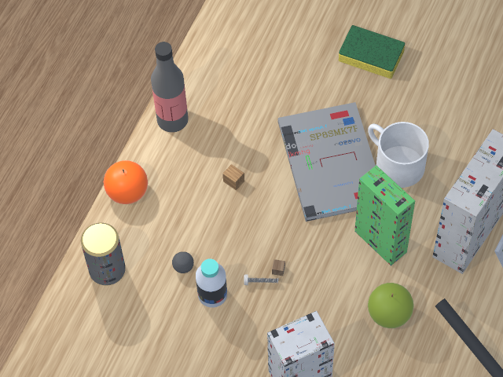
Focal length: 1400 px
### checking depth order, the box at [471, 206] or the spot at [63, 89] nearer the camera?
the box at [471, 206]

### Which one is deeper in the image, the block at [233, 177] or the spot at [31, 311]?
the spot at [31, 311]

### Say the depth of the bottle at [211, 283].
2.41 meters

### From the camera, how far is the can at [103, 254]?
2.40 meters

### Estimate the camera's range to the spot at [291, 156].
2.61 meters

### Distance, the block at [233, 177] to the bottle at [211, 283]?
0.25 meters

